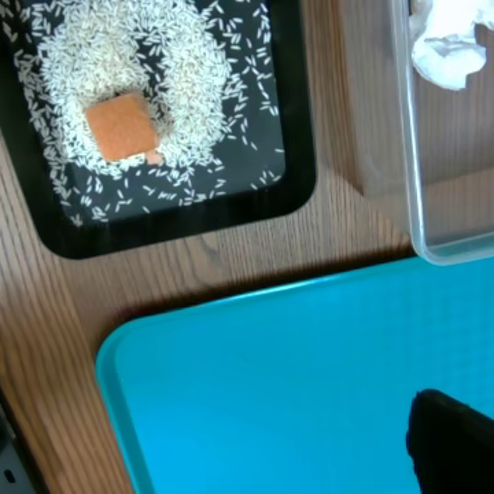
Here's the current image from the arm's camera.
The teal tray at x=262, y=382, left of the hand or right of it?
Right.
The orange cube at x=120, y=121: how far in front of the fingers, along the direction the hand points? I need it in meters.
Around 0.215 meters.
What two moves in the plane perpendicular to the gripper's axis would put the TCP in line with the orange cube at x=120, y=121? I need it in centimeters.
4.9 centimeters to the left; 2.1 centimeters up.
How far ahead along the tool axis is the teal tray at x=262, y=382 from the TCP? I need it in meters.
Around 0.232 meters.
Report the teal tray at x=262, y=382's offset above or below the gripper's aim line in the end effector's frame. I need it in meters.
0.208 meters down.
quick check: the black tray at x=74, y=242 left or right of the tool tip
Left.
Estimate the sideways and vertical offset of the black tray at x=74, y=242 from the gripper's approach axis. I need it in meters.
0.090 meters to the left; 0.066 meters down.
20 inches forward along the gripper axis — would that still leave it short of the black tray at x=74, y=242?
No.
